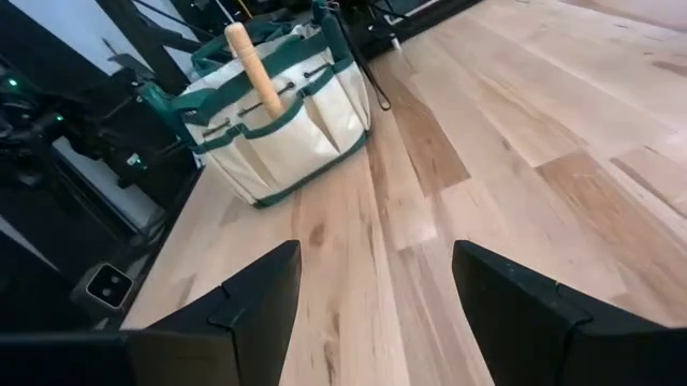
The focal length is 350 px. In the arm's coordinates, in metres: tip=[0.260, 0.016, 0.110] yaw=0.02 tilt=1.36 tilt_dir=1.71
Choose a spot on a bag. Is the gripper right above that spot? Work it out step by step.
Bag: at (271, 153)
Where the gripper would land: below the image
Error right in the image ≈ -0.128 m
Error up in the image ≈ 0.246 m
Image right, in the arm's axes = (cos(yaw), sin(yaw)) = (cos(0.02), sin(0.02)) = (1.000, 0.020)
Image up, in the arm's axes = (-sin(yaw), cos(yaw)) = (-0.020, 1.000)
Move = error right * image right + error up * image up = -0.128 * (1.000, 0.020) + 0.246 * (-0.020, 1.000) = (-0.133, 0.243) m
New position = tip + move = (0.260, 0.016) + (-0.133, 0.243) = (0.127, 0.259) m
Length of the move = sqrt((-0.133)^2 + 0.243^2) = 0.277 m
Lined up (within 0.02 m)? 0.277 >= 0.02, so no
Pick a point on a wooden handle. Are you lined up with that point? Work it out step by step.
Wooden handle: at (234, 31)
Where the gripper would land: below the image
Error right in the image ≈ -0.094 m
Error up in the image ≈ 0.264 m
Image right, in the arm's axes = (cos(yaw), sin(yaw)) = (cos(0.02), sin(0.02)) = (1.000, 0.020)
Image up, in the arm's axes = (-sin(yaw), cos(yaw)) = (-0.020, 1.000)
Move = error right * image right + error up * image up = -0.094 * (1.000, 0.020) + 0.264 * (-0.020, 1.000) = (-0.099, 0.262) m
New position = tip + move = (0.260, 0.016) + (-0.099, 0.262) = (0.161, 0.278) m
Length of the move = sqrt((-0.099)^2 + 0.262^2) = 0.280 m
Lined up (within 0.02 m)? 0.280 >= 0.02, so no
